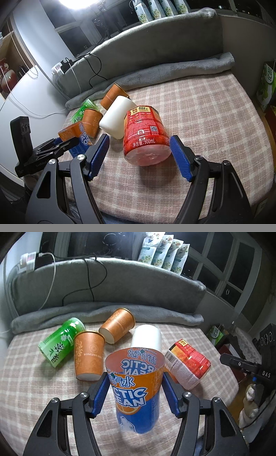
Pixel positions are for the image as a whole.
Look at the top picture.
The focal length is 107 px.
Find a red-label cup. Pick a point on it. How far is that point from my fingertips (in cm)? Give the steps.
Where the fingertips would meet: at (139, 138), depth ≈ 12.9 cm
Red-label cup: at (146, 138), depth ≈ 14.9 cm
Forward = object depth − fingertip depth = 14.9 − 12.9 = 2.0 cm
Right of the fingertips ≈ 1.1 cm
Down from the fingertips ≈ 0.5 cm
Distance = √(forward² + right² + down²) = √(2.0² + 1.1² + 0.5²) = 2.3 cm
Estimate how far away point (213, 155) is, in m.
0.149
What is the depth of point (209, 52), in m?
0.269
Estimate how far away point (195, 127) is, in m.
0.208
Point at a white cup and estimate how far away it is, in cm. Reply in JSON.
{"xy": [117, 119], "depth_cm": 24.2}
